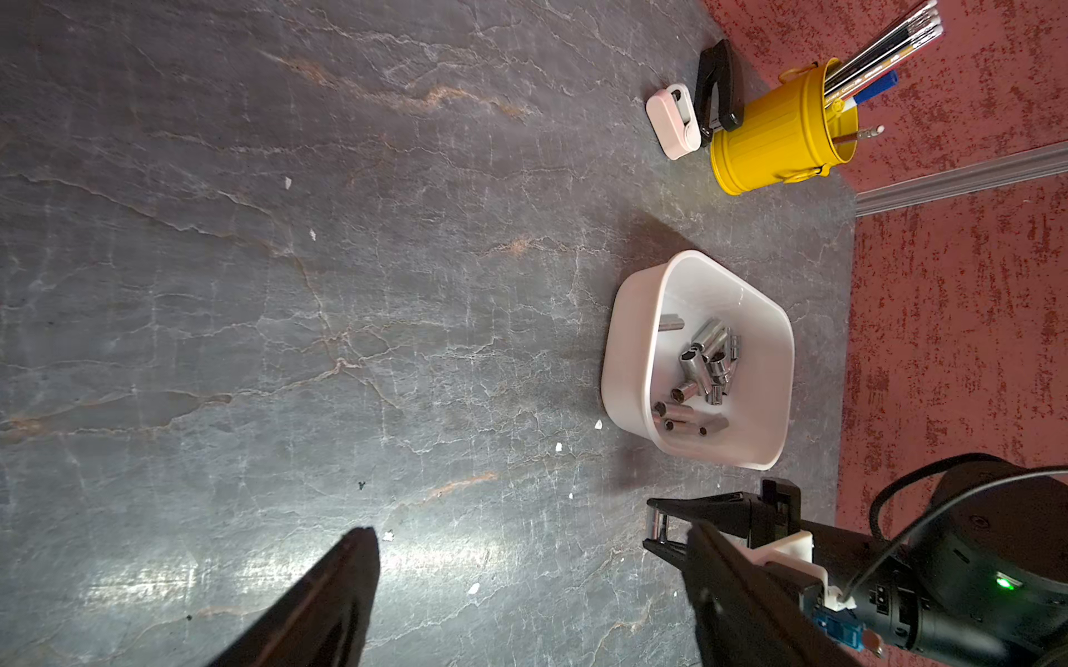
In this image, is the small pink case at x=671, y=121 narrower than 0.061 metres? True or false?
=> True
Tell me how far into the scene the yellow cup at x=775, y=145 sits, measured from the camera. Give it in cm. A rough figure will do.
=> Around 40 centimetres
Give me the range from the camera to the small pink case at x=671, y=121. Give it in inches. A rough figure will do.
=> Around 15 inches
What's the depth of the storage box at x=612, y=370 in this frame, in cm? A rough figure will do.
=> Around 33 centimetres
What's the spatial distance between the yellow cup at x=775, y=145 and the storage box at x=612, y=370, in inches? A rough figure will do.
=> Around 12 inches
